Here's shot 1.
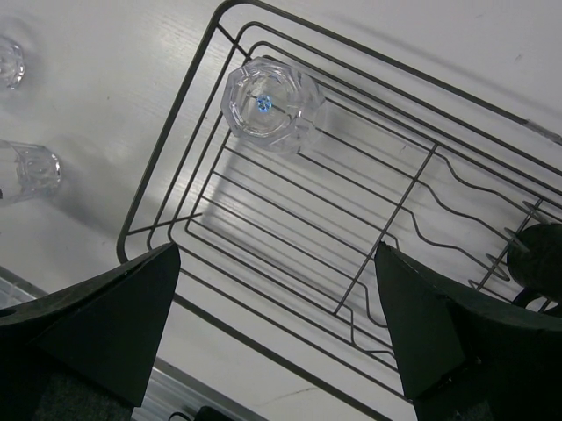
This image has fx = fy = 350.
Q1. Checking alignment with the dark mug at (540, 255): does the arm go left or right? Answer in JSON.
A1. {"answer": "right"}

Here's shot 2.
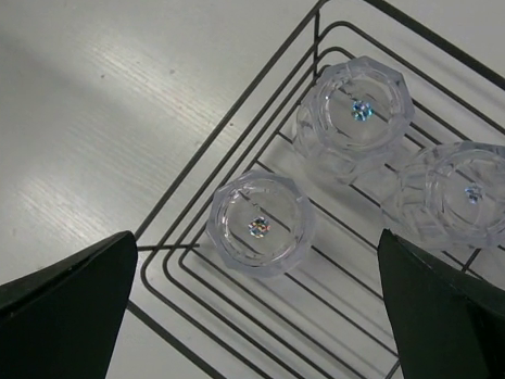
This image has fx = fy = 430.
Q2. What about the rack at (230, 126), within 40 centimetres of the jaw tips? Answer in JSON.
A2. {"answer": true}

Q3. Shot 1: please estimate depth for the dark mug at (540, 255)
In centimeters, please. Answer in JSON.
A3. {"answer_cm": 28.8}

